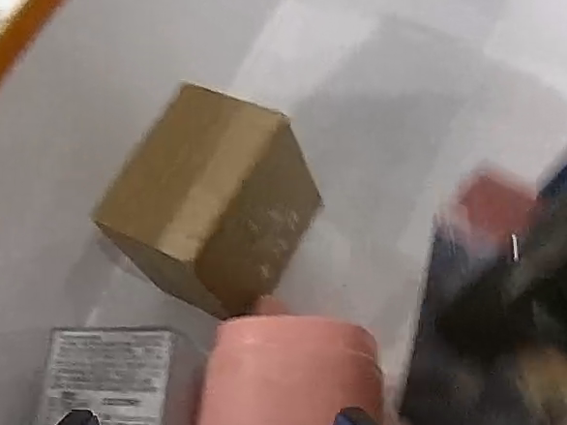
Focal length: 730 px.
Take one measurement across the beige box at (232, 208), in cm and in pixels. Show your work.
Real size: about 6.8 cm
Edge pixels: (136, 147), (295, 248)
Size in pixels = sqrt((295 - 136)^2 + (248 - 147)^2) = 188 px
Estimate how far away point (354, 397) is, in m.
0.194
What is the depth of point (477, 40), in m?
0.286
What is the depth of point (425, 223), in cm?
25.8
